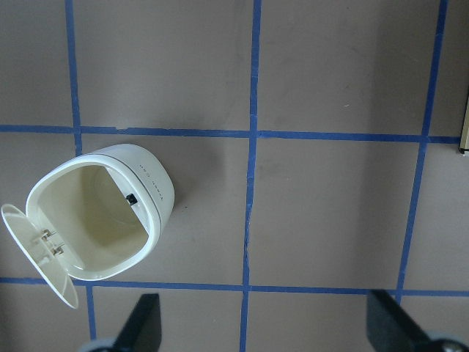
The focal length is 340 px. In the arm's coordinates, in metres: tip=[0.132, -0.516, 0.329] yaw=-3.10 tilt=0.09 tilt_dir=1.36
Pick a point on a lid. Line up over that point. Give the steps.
Lid: pixel (31, 240)
Spot straight below the gripper: (250, 177)
Gap right in the picture ≈ -0.224 m
Gap up in the picture ≈ -0.036 m
Picture right, in the arm's axes = (cos(yaw), sin(yaw)) = (cos(-3.10), sin(-3.10)) = (-0.999, -0.042)
Picture up, in the arm's axes = (-sin(yaw), cos(yaw)) = (0.042, -0.999)
Move = gap right * picture right + gap up * picture up = -0.224 * (-0.999, -0.042) + (-0.036) * (0.042, -0.999) = (0.222, 0.045) m
Goal = tip + move = (0.132, -0.516) + (0.222, 0.045) = (0.354, -0.471) m
Length of the move = sqrt(0.222^2 + 0.045^2) = 0.227 m
Already lined up (within 0.02 m)? 0.227 >= 0.02, so no
